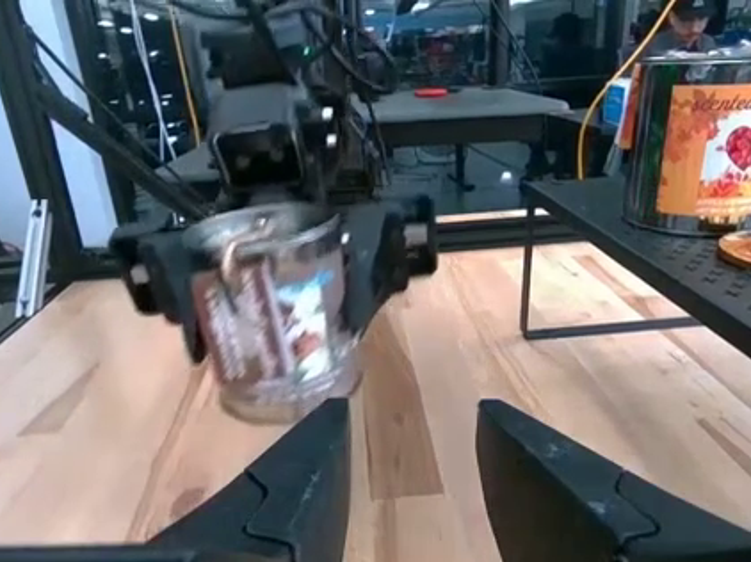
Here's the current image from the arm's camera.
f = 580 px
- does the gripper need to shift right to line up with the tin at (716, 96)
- Yes
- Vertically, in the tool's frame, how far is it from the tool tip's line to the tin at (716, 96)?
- 61 mm up in the tool frame.
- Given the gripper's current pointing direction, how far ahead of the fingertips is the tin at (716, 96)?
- The tin at (716, 96): 228 mm.
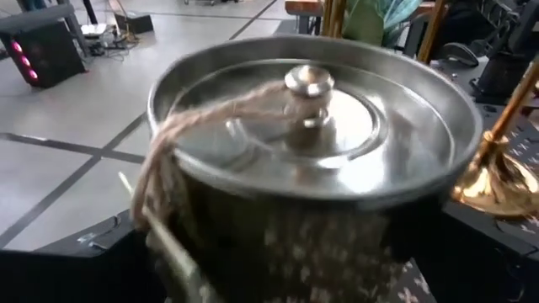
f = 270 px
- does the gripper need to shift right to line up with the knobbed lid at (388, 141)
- Yes
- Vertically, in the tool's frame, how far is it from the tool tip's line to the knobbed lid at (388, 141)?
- 24 mm up in the tool frame.
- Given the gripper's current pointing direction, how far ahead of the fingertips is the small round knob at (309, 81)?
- The small round knob at (309, 81): 8 mm.
